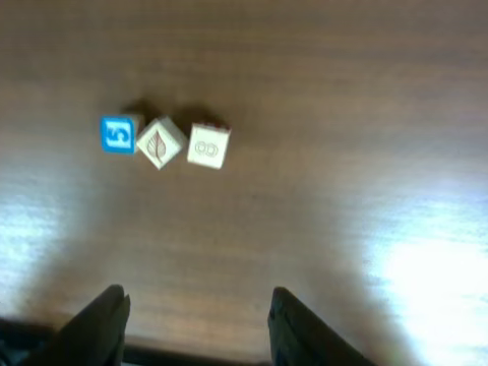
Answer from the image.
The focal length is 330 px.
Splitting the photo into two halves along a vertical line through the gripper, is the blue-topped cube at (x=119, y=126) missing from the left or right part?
Right.

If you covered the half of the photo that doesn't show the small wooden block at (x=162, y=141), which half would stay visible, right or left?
Left.

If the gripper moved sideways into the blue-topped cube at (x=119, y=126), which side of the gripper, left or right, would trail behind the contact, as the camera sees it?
Right.

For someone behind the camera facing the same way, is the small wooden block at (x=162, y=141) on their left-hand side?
Yes.

